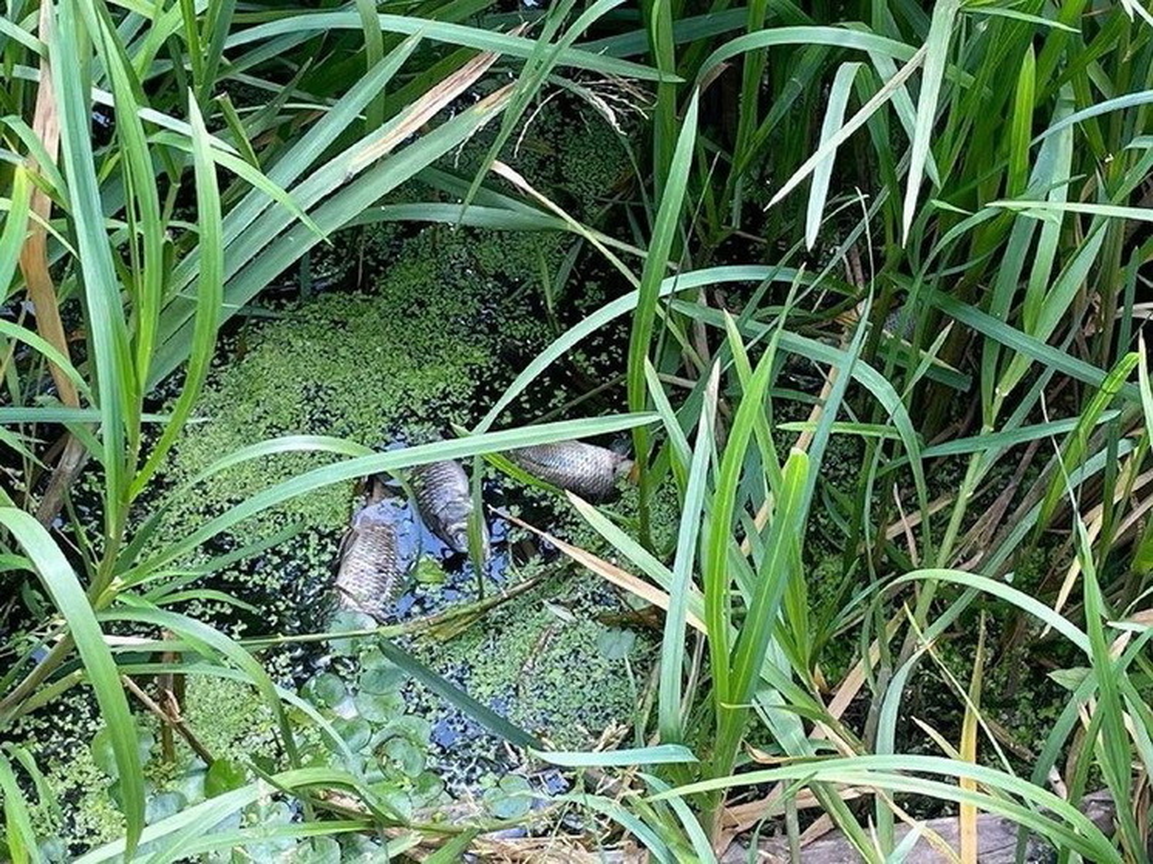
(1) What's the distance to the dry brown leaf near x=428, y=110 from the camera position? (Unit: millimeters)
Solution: 2437mm, roughly.
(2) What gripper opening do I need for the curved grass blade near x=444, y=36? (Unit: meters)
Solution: 0.020m or so.
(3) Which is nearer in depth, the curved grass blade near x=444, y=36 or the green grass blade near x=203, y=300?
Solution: The green grass blade sits closer.
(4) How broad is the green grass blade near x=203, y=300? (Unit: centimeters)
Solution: 2.4cm wide.
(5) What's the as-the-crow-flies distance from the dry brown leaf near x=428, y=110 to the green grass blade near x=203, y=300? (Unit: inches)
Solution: Roughly 19.6in in a straight line.
